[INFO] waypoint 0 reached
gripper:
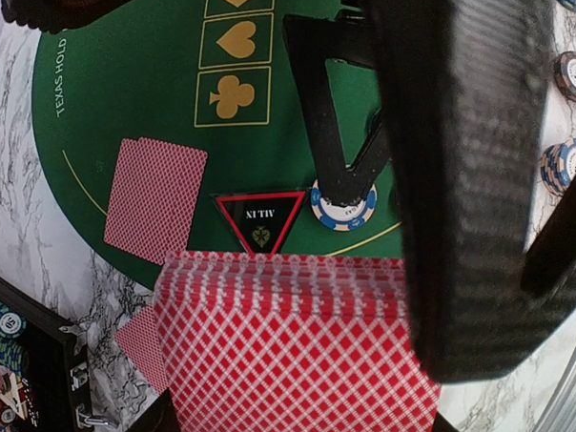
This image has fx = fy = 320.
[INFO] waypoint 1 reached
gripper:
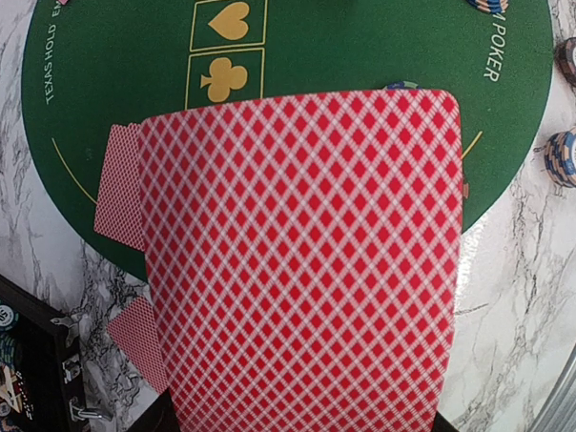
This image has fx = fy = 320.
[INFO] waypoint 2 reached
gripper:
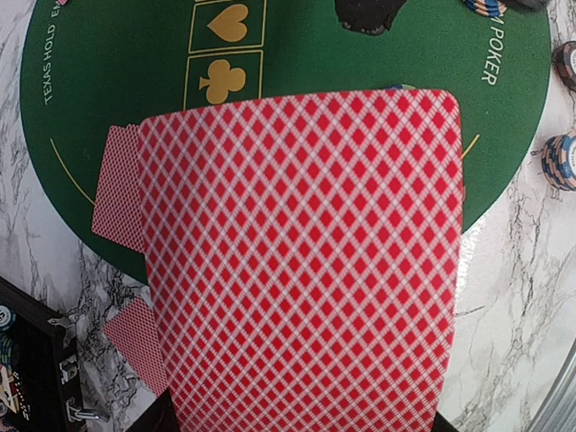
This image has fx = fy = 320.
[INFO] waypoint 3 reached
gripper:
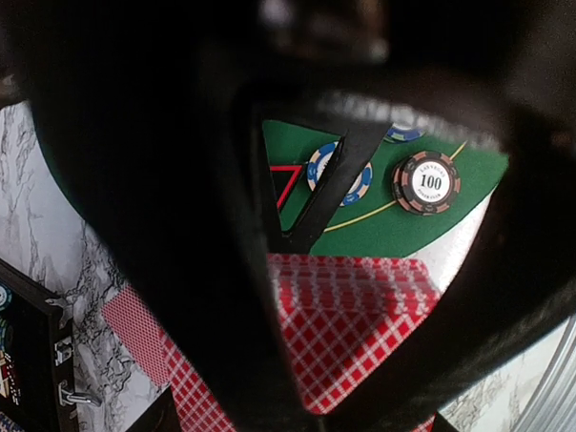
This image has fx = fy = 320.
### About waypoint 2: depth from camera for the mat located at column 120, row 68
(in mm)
214 mm

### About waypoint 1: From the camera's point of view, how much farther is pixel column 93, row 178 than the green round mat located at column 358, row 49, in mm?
41 mm

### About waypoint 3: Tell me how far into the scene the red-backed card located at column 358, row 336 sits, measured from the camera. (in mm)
54 mm

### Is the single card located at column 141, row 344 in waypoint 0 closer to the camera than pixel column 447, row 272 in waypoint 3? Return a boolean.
false

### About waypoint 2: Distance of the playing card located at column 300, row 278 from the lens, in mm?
56 mm

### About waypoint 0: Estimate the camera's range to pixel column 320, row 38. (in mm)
110 mm

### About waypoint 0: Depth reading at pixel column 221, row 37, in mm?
213 mm

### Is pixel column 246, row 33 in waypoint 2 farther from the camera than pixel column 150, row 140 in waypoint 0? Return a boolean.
false

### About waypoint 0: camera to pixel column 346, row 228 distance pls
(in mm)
195 mm

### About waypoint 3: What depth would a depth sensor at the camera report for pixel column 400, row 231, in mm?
208 mm

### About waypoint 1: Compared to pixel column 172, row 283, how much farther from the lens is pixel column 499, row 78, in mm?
110 mm

